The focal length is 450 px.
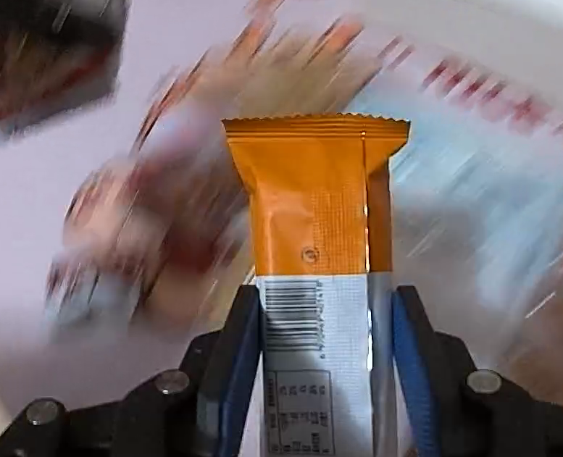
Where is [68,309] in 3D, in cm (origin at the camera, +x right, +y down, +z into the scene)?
(-14.3, 5.6, 27.0)

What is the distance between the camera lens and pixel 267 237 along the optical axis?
0.11 metres

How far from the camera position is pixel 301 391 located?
0.341ft

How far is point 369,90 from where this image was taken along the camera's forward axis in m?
0.30

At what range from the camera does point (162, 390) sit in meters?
0.08

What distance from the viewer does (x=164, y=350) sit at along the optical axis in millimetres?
245

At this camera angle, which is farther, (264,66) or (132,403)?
(264,66)

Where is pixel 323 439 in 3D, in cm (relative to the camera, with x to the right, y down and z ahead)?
(0.9, 5.2, 10.0)

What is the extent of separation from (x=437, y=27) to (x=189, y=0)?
263 millimetres

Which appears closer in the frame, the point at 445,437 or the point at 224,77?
the point at 445,437

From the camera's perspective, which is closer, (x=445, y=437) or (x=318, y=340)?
(x=445, y=437)

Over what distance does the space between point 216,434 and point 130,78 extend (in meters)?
0.35

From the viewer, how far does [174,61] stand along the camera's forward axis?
0.35 metres

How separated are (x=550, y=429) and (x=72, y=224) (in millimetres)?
312

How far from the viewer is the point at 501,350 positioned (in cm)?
20.5

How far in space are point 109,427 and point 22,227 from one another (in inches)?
11.77

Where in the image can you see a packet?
[57, 75]

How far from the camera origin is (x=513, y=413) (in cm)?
6.3
